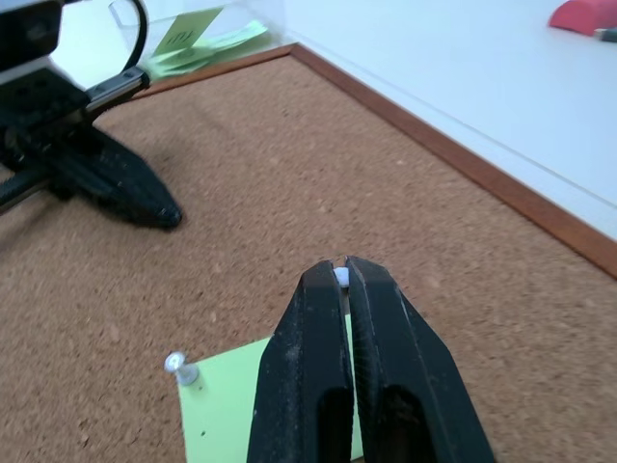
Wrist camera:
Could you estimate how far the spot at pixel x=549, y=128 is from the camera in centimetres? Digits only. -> 25.5
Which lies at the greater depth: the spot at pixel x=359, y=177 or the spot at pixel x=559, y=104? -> spot at pixel x=559, y=104
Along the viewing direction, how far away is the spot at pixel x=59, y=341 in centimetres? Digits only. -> 15.6
